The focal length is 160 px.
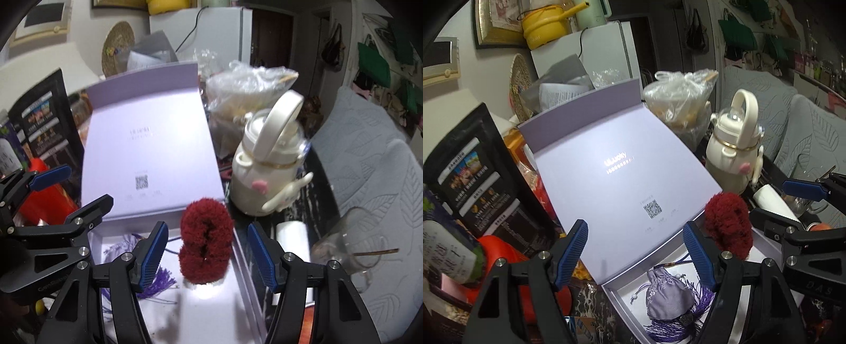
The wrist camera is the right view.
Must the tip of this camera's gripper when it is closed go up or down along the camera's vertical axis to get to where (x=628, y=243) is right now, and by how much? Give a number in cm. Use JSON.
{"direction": "down", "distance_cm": 4.4}

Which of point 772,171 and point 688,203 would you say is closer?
point 688,203

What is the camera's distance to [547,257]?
0.068 m

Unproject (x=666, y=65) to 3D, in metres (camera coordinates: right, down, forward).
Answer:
(0.688, -2.362, 2.747)

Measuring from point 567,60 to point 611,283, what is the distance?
0.440 meters

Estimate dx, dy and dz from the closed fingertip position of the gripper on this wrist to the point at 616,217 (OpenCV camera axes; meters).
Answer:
(-0.021, 0.014, 0.068)

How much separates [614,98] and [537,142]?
15.0cm

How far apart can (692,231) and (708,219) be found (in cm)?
11.5

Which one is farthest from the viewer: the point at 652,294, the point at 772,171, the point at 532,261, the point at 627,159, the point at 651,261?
the point at 772,171

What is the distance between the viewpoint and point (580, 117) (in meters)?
0.244

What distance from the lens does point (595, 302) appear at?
0.189 m

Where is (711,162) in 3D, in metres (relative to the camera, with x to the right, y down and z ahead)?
(0.132, -0.028, 0.251)

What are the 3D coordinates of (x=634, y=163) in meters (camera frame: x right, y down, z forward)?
(0.002, -0.023, 0.234)

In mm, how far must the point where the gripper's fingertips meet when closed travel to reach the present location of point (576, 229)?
49

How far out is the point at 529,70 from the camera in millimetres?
610

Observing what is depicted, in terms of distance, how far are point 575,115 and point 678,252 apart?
10.58 inches

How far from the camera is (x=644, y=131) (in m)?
0.261

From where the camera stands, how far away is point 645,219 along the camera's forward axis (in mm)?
201

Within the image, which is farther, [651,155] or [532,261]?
[651,155]

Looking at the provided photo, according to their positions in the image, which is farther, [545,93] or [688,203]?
[545,93]

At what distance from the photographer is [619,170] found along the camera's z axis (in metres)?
0.227

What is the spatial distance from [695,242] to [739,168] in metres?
0.186

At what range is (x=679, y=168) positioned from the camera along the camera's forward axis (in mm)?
237

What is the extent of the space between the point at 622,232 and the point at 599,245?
0.033 m

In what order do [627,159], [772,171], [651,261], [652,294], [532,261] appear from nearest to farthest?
1. [532,261]
2. [652,294]
3. [651,261]
4. [627,159]
5. [772,171]

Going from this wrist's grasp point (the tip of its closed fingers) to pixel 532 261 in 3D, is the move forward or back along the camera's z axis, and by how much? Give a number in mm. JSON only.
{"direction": "back", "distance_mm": 68}

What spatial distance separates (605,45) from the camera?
0.579m
